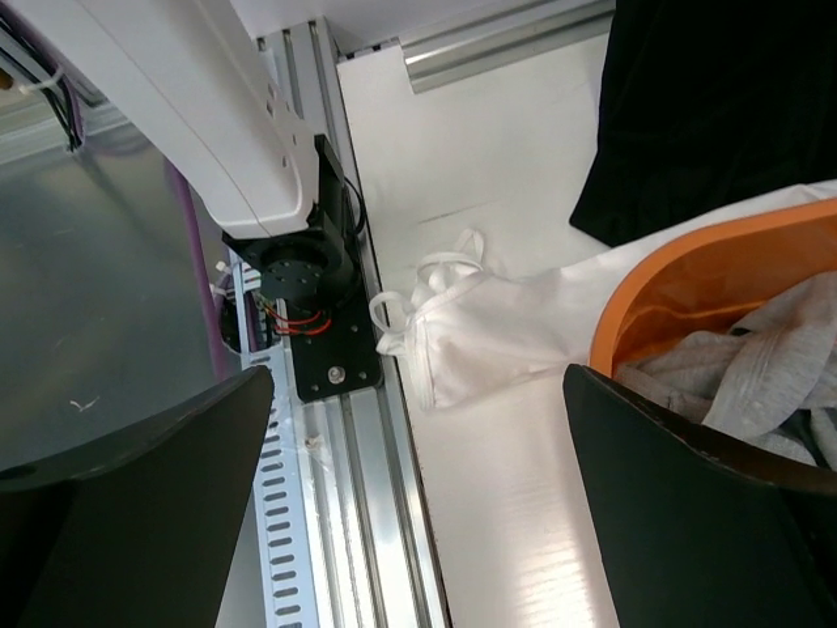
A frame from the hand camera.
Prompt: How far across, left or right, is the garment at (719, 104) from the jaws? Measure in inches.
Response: Should be 9.1 in right.

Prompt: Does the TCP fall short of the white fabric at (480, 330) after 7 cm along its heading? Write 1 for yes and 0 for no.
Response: 1

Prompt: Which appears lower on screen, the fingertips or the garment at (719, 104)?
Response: The fingertips are lower in the frame.

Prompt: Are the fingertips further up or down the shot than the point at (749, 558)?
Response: The fingertips are further up in the shot.

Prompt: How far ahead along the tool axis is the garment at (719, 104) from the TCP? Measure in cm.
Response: 29.4 cm forward.

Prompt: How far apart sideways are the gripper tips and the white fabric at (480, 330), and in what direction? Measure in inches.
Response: 1.6 in right, approximately.

